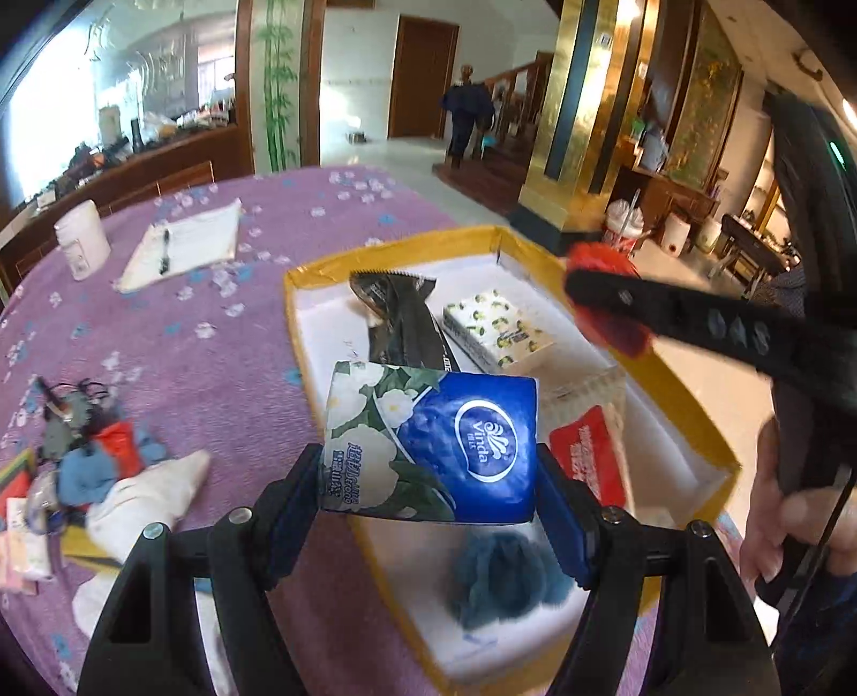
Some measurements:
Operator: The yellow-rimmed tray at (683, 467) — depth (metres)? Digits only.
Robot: 0.187
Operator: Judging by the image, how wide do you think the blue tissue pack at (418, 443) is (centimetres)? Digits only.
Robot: 5.1
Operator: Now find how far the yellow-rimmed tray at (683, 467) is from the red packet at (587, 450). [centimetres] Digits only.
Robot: 11.5
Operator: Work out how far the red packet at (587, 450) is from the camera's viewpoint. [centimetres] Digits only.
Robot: 16.4
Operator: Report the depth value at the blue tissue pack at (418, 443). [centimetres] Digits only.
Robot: 10.3
